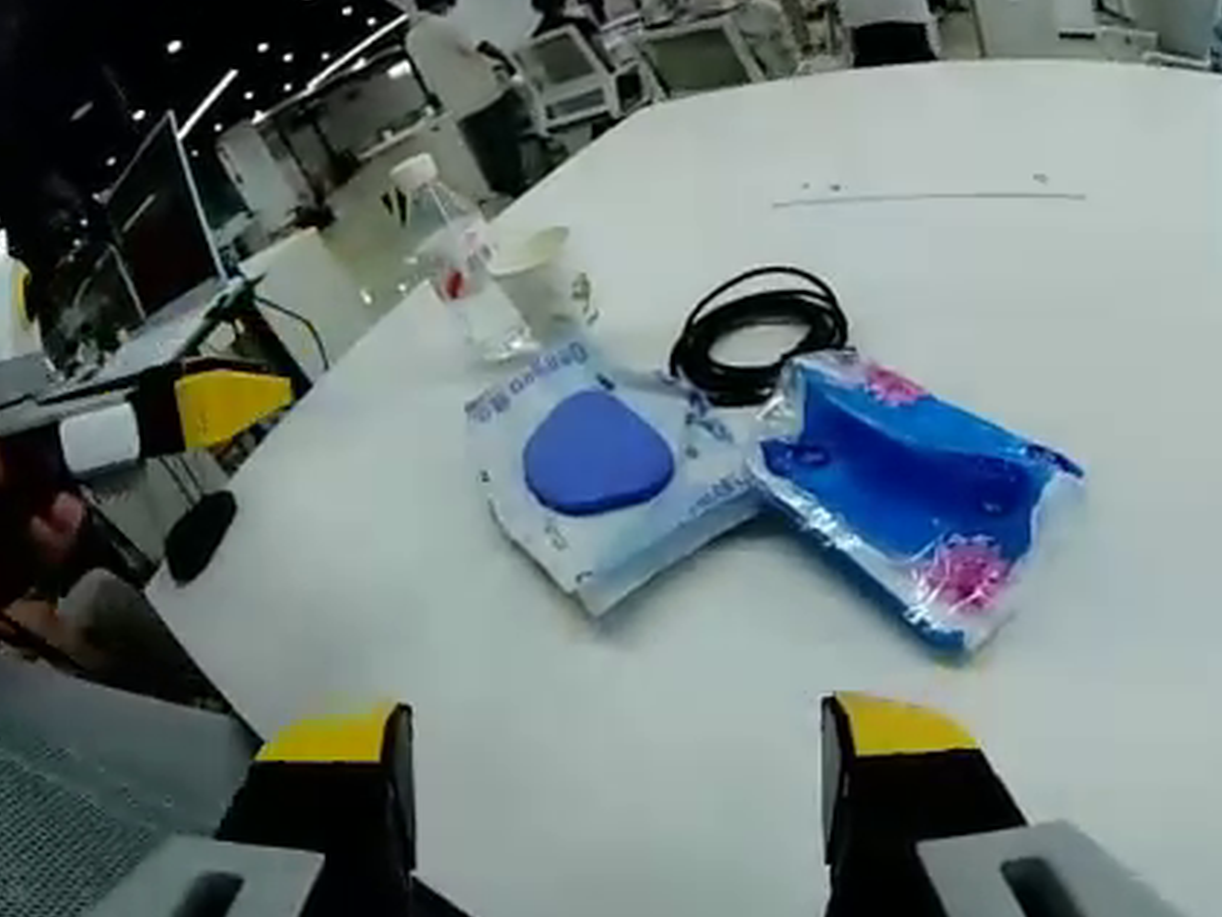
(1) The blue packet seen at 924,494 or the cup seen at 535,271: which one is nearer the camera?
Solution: the blue packet
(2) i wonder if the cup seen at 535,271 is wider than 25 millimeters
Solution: yes
